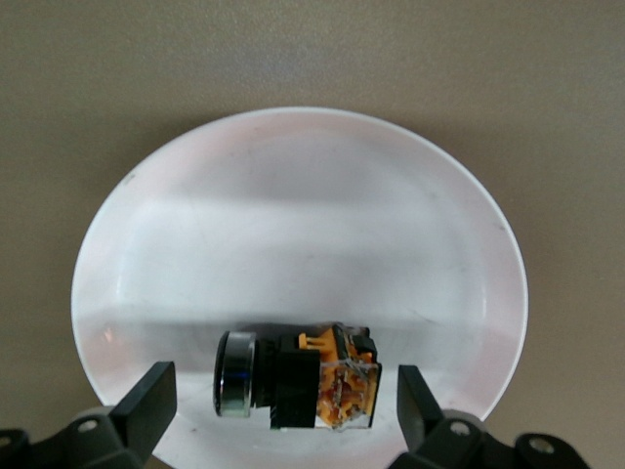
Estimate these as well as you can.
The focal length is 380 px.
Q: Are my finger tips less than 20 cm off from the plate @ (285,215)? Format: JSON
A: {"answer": true}
